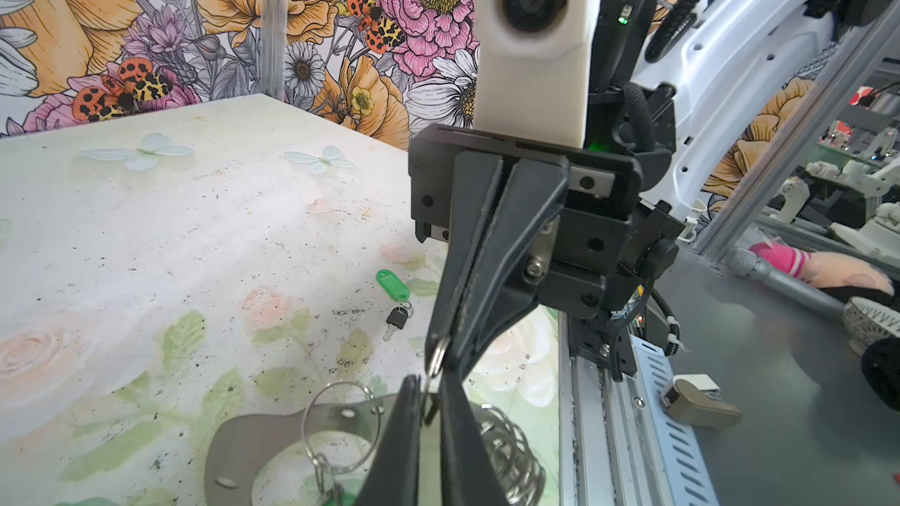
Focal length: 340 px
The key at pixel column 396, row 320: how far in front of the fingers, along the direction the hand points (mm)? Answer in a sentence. The forward distance from the fingertips along the approach axis to the key at pixel column 396, row 320 is 192 millimeters.
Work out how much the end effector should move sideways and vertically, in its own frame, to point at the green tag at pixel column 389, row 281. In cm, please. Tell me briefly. You'd move 5.1 centimeters left and 16.1 centimeters down.
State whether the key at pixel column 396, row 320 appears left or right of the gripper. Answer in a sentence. Measured against the claw, the key at pixel column 396, row 320 lies left.
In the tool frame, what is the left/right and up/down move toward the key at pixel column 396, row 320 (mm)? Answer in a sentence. It's 39 millimeters left and 165 millimeters down in the gripper's frame.
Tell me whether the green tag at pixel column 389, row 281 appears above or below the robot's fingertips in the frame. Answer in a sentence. In the frame, the green tag at pixel column 389, row 281 is above the robot's fingertips.
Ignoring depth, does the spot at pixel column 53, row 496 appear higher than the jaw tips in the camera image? No.
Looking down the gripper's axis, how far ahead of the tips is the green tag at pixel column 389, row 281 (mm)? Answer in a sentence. The axial distance from the jaws to the green tag at pixel column 389, row 281 is 245 millimeters.
